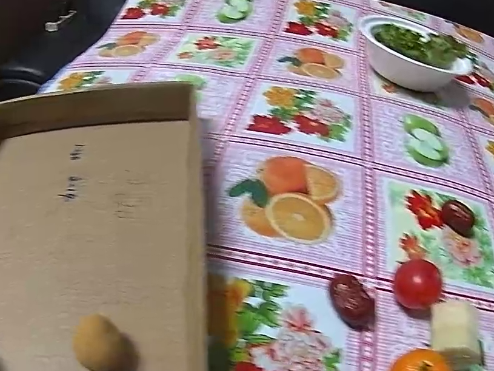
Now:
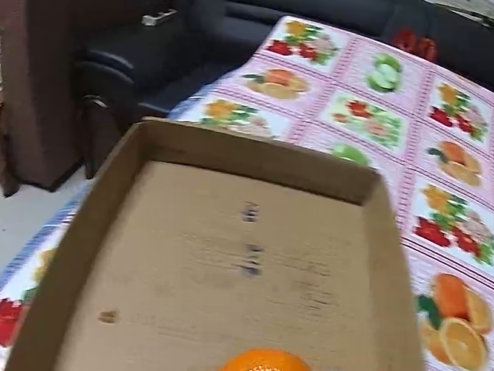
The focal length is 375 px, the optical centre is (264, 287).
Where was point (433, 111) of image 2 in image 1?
[289, 26]
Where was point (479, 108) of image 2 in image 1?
[342, 12]
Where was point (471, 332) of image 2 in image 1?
[310, 203]
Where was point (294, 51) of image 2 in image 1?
[146, 12]
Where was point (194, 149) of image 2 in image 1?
[34, 118]
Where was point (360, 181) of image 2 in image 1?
[175, 99]
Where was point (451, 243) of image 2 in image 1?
[292, 129]
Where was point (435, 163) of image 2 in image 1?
[286, 68]
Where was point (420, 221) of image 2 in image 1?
[255, 119]
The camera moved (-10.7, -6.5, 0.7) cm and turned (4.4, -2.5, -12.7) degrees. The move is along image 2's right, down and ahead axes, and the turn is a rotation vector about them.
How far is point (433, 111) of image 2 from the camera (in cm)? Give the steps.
Match in image 1: (289, 26)
Lens distortion: too large to triangulate
Depth by eye ≈ 44.3 cm
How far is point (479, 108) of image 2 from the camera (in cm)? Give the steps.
Match in image 1: (342, 12)
Lens distortion: too large to triangulate
Depth by eye ≈ 45.1 cm
